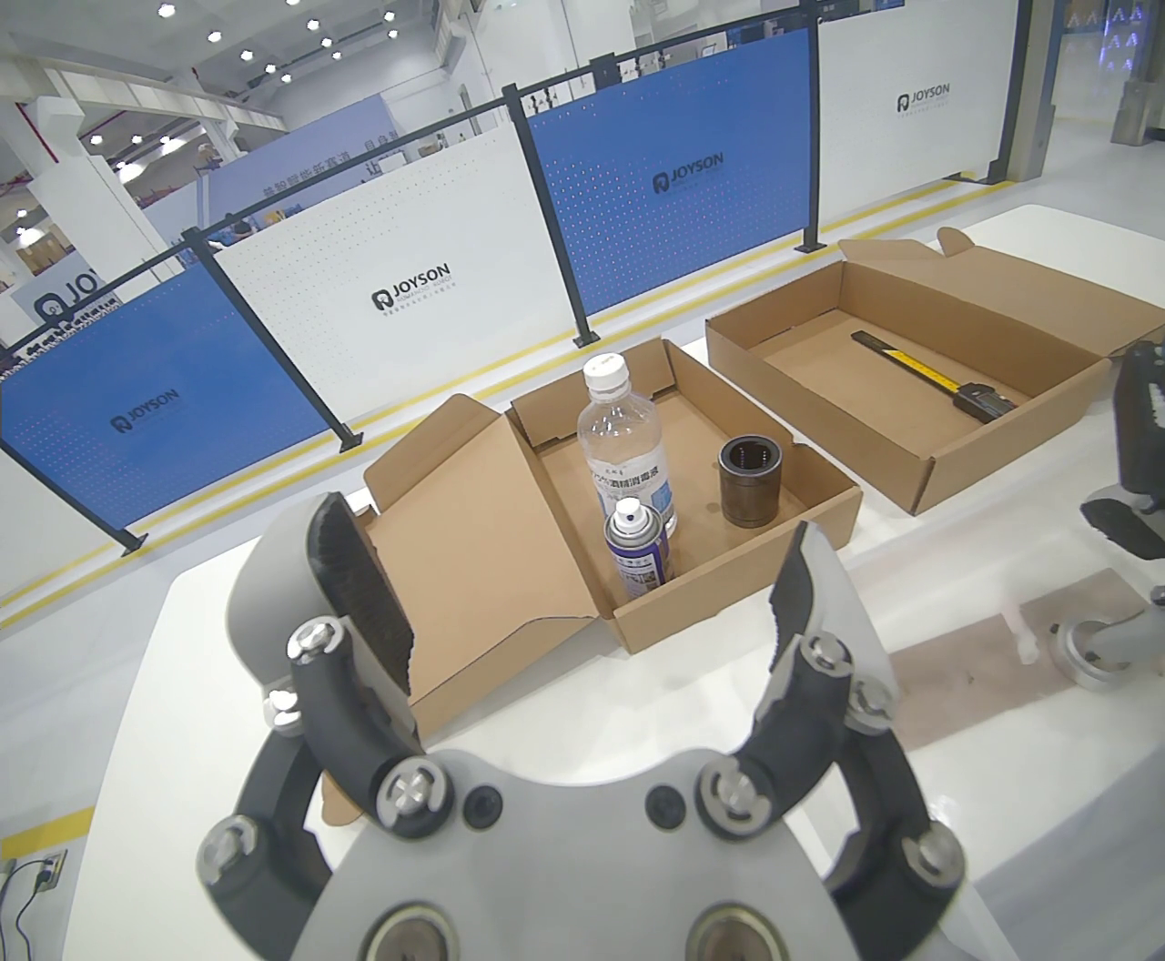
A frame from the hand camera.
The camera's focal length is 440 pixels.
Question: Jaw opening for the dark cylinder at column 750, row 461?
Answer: I'd put it at 4.7 centimetres.

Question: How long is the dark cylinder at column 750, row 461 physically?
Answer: Around 8.1 centimetres, longest side.

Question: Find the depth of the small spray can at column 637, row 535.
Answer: 30.3 centimetres, roughly.

